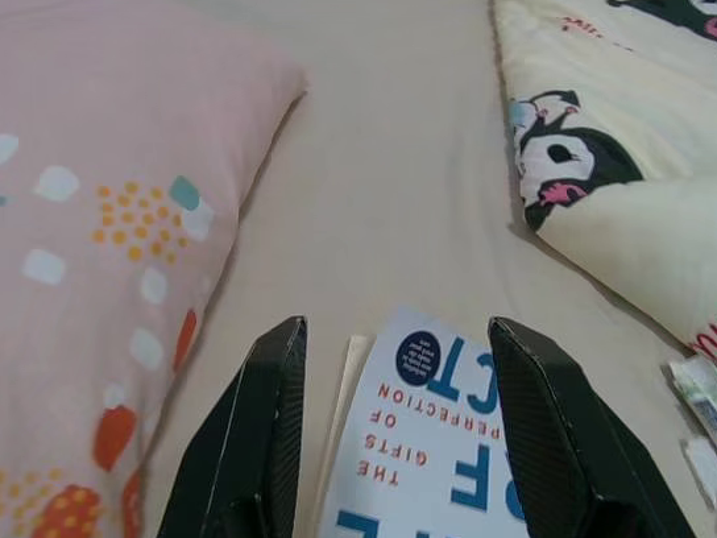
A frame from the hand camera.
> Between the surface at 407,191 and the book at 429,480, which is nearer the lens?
The book at 429,480
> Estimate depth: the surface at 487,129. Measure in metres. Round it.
0.57 metres
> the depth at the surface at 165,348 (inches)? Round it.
12 inches
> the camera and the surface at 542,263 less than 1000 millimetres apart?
Yes
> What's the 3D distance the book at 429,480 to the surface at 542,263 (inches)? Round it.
9 inches
